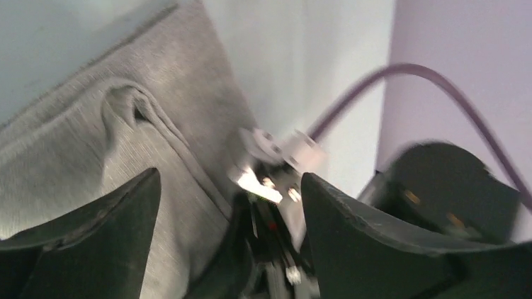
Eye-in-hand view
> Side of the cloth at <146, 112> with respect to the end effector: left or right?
left
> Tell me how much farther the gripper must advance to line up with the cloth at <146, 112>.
4 centimeters
